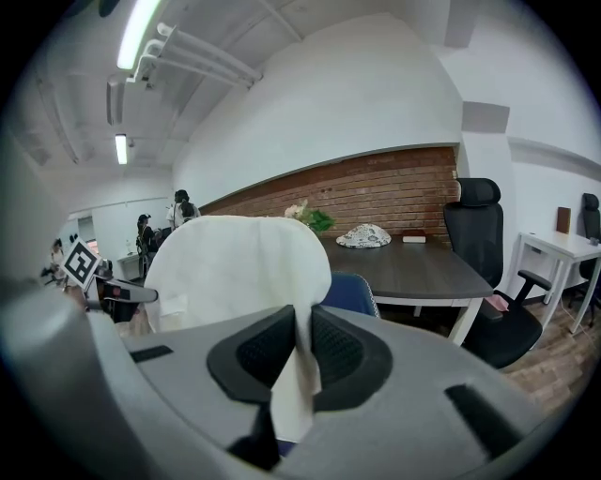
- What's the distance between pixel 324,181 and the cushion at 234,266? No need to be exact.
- roughly 1254mm
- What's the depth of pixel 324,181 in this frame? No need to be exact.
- roughly 1252mm
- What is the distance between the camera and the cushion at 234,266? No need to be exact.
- roughly 162mm
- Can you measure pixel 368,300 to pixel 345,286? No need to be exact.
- roughly 87mm
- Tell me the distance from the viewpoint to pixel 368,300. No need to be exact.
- roughly 389mm
